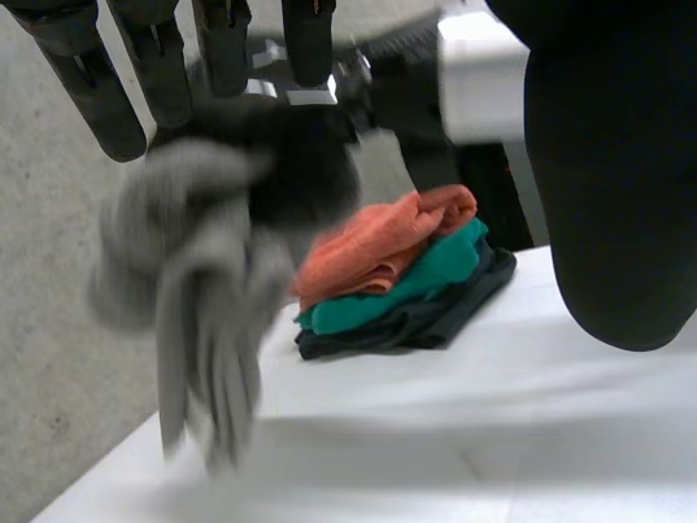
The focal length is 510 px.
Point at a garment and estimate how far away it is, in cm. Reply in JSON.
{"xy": [447, 264], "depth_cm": 54.1}
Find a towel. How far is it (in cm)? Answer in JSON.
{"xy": [220, 177], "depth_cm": 27.1}
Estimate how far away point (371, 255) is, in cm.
55.8
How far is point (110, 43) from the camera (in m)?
0.81
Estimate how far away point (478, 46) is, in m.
0.23
